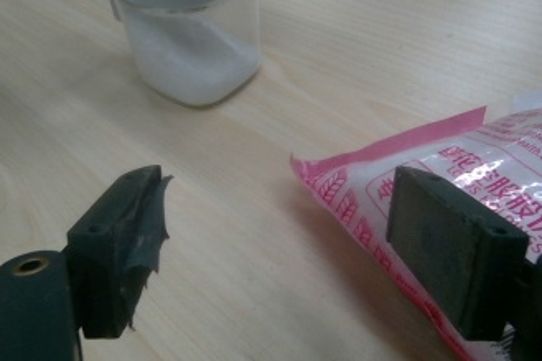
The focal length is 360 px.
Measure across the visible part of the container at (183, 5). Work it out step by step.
True size ~ 8.0 cm
Edges: (127, 35), (257, 35)
Size in pixels = 257 - 127 = 130 px
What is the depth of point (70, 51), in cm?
28.7
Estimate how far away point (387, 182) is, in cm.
14.1
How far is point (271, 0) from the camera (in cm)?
32.2
